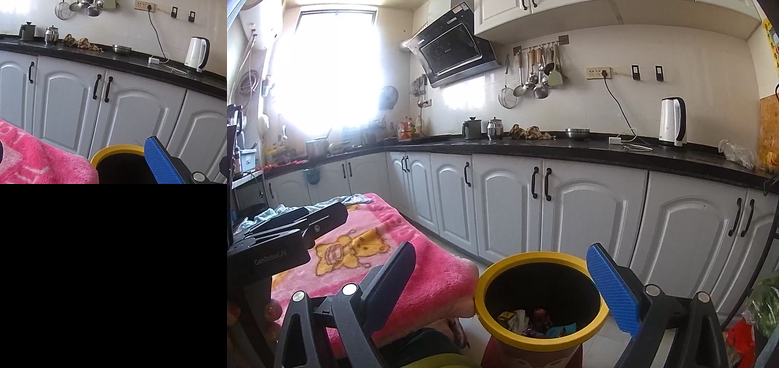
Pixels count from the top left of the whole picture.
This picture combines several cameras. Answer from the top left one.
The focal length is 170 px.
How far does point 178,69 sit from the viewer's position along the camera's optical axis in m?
0.974

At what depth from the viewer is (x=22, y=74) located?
3.077 ft

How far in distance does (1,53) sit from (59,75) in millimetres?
466

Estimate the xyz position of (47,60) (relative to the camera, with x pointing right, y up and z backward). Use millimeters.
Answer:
(-350, 175, -877)

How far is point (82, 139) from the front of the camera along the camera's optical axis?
94.2 centimetres

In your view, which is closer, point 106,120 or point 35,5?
point 106,120

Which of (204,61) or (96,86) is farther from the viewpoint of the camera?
(204,61)

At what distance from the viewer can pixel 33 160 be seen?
1.006 ft

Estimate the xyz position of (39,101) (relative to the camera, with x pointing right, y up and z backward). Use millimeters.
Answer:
(-429, -53, -952)

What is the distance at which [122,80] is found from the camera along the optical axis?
2.678 feet

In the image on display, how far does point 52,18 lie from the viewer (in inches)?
54.79

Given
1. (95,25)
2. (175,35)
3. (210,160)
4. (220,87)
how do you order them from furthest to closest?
1. (95,25)
2. (175,35)
3. (210,160)
4. (220,87)

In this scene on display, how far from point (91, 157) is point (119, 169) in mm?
445

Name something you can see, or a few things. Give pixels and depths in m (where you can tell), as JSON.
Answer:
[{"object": "white kettle", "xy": [197, 53], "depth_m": 1.040}, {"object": "black counter", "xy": [128, 58]}, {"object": "pink blanket", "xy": [43, 177], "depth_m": 0.272}]

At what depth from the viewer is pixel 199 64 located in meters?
1.034

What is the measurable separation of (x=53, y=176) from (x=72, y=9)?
1.369 m

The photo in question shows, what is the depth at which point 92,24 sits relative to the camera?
1.338 meters

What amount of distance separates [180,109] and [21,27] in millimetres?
1370
